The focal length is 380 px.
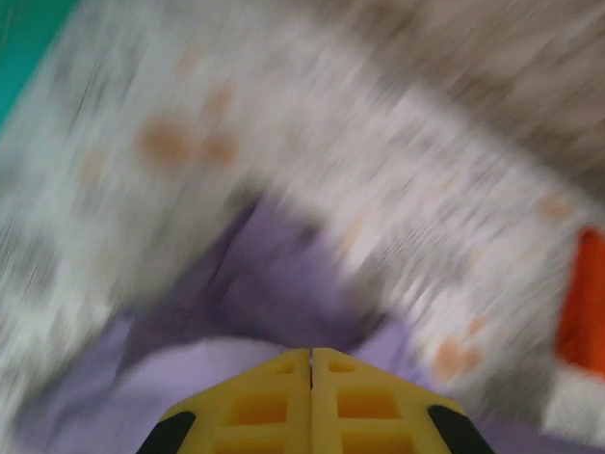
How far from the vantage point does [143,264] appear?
0.276 m

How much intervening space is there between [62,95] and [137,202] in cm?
8.6

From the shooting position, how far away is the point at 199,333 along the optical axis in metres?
0.294

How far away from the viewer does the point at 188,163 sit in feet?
0.960

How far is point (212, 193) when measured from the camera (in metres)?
0.301

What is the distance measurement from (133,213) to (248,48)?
167mm

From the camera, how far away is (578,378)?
55.3 centimetres

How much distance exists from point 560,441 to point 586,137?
0.394 metres

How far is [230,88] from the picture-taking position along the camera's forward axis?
31.0 cm

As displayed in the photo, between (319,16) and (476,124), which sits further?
(476,124)

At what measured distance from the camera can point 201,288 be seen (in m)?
0.295

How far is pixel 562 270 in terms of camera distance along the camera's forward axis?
0.538m

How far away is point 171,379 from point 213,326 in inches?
1.91

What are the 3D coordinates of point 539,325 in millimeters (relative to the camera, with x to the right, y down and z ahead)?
(327, 135, 509)

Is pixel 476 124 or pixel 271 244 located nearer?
pixel 271 244

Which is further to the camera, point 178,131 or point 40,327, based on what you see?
point 178,131

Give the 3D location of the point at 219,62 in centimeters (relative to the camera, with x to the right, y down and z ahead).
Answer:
(-6.8, -13.5, 30.6)

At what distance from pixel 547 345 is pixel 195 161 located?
528 mm

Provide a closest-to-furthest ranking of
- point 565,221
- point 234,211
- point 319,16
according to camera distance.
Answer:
1. point 234,211
2. point 319,16
3. point 565,221

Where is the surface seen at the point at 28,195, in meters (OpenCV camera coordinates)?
(-0.180, -0.021, 0.244)

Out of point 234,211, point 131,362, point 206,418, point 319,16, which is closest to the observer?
point 206,418

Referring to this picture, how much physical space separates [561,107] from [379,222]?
0.253 meters

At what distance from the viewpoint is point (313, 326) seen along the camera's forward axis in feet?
1.121
